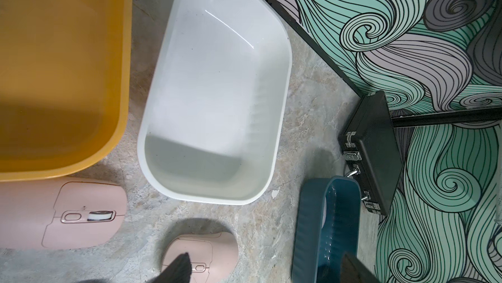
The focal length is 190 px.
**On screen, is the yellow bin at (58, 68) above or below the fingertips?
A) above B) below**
A

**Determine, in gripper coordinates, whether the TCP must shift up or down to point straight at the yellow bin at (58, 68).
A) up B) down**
A

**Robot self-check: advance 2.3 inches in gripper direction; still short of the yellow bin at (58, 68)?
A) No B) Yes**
B

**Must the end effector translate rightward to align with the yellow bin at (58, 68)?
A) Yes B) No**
B

